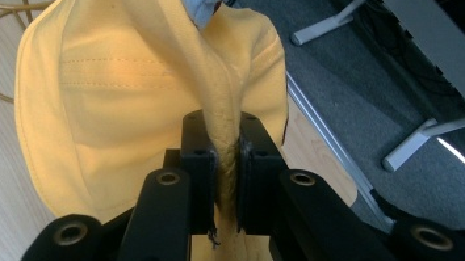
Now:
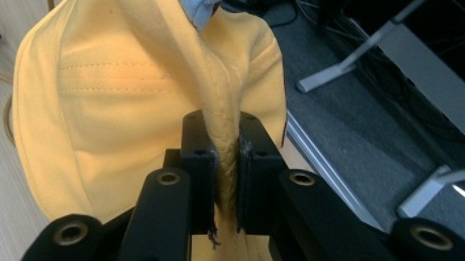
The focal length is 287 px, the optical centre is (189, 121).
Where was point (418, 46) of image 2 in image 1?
out of view
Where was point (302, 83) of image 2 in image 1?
[297, 35]
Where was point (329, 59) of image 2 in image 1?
[325, 10]
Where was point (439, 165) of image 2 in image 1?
[426, 119]
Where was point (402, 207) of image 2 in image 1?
[388, 159]
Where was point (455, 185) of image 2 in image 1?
[439, 138]
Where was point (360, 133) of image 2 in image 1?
[353, 87]
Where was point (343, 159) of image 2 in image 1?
[334, 113]
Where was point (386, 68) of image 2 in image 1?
[384, 21]
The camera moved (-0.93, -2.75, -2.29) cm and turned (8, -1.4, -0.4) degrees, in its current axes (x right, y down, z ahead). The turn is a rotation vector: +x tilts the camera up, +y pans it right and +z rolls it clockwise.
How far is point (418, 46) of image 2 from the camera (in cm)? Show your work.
In image 1: out of view, so can't triangulate
Estimated depth ≈ 133.0 cm
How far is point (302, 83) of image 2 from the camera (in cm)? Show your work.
In image 1: (297, 35)
Lens distortion: small
Without the rotation = (297, 35) rotated by (-8, 1.4, 0.4) degrees = (302, 77)
Shift in y = 77 − 83 = -6 px, too small to triangulate
Estimated depth ≈ 146.8 cm
